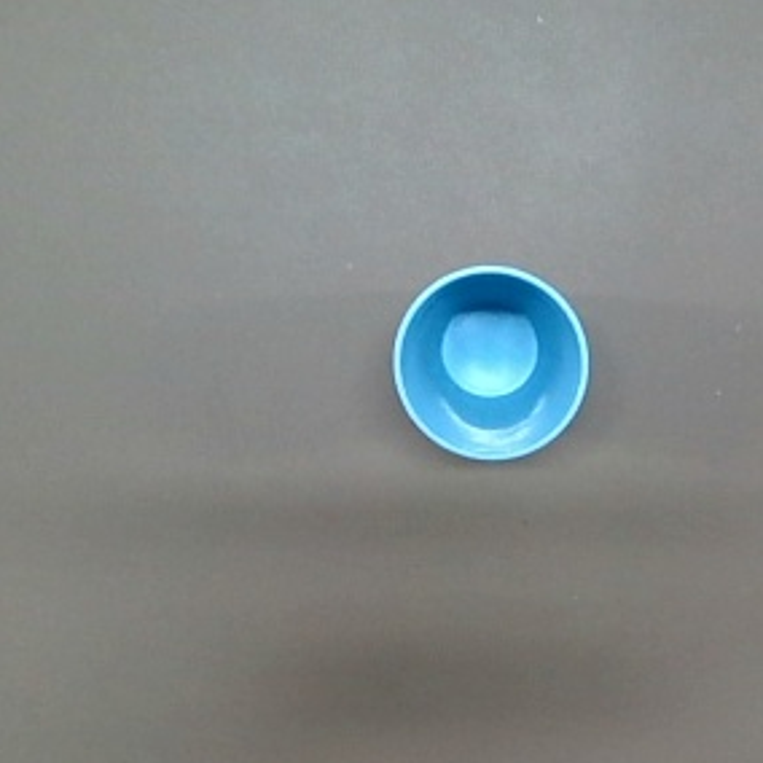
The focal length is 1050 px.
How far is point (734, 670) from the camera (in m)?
0.563
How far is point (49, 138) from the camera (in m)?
0.488
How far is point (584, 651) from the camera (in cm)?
55.8
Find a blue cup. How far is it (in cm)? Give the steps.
Pixel: (492, 353)
Endpoints: (393, 364), (587, 364)
Size in the image = 587 − 393 = 194 px
Real size ≈ 8.9 cm
Distance = focal length × real size / size in the image = 1050 × 8.9 / 194 = 48.2 cm
